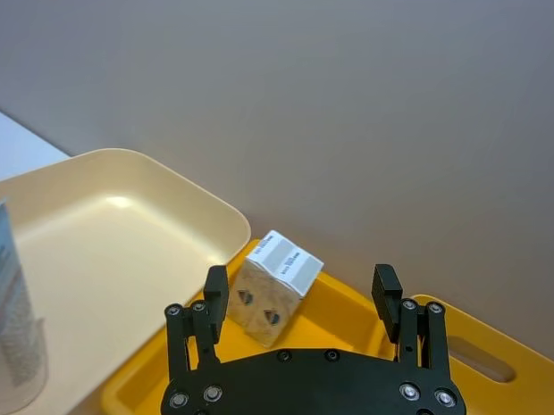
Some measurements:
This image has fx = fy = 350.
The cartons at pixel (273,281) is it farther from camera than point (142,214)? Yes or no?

no

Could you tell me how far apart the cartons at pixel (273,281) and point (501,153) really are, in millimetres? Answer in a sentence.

distance from the cartons at pixel (273,281) to point (501,153) is roughly 232 mm

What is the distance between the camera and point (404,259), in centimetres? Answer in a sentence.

The z-distance from the camera to point (404,259) is 37.4 cm.

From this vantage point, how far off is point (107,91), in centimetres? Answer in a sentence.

The camera sees point (107,91) at a depth of 47.7 cm.

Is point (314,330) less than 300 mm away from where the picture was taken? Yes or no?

no

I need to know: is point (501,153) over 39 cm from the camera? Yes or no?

no

